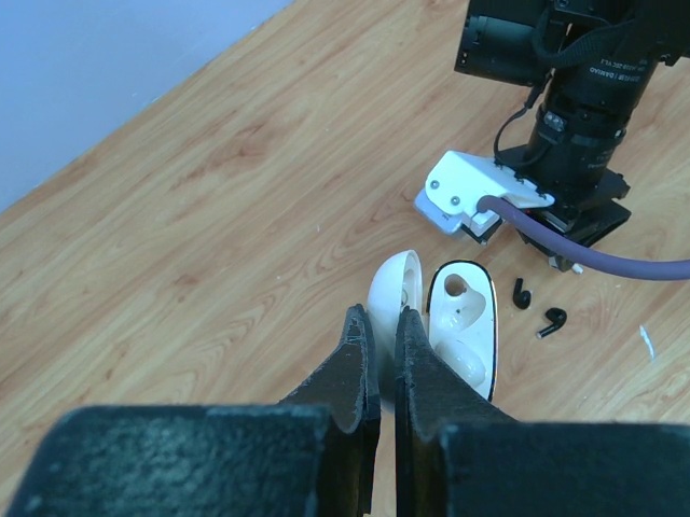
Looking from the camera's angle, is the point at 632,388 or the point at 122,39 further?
the point at 122,39

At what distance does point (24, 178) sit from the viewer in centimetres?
58.2

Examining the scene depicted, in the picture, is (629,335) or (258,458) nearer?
(258,458)

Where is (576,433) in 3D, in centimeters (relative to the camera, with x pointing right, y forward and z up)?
(1.7, 3.2, -1.3)

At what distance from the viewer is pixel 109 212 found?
55.8cm

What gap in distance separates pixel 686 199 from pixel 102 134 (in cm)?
65.9

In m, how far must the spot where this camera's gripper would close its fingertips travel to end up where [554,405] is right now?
0.30

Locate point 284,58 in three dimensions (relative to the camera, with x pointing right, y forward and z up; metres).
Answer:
(-0.075, 0.599, 0.252)

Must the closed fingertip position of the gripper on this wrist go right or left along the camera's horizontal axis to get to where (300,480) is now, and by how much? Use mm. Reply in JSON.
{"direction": "left", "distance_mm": 17}

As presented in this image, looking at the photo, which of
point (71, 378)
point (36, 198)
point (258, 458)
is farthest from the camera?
point (36, 198)

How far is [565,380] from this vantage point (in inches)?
14.90

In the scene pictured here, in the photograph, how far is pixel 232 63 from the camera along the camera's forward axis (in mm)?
614

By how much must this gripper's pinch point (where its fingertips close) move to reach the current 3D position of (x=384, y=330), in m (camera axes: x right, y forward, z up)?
(-0.003, -0.018, -0.001)

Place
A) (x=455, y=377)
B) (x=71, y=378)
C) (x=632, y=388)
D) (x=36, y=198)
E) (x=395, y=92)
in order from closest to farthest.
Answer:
(x=455, y=377), (x=632, y=388), (x=71, y=378), (x=395, y=92), (x=36, y=198)

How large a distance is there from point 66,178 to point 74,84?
112mm

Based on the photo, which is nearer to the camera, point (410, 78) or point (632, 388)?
point (632, 388)

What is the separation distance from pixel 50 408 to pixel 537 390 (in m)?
0.46

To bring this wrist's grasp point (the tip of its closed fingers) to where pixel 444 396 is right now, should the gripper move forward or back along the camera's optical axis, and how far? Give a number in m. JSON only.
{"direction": "back", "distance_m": 0.065}

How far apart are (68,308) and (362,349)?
19.76 inches

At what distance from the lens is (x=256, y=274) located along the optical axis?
0.48 metres

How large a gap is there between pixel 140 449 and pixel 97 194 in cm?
60.9

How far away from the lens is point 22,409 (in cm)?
48.1

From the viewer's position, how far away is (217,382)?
1.470ft

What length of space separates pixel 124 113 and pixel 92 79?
5.6cm

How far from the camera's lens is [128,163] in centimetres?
58.1

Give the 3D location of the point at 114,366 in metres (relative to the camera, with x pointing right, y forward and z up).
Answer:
(-0.223, 0.478, -0.106)

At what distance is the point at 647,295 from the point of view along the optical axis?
1.277 feet
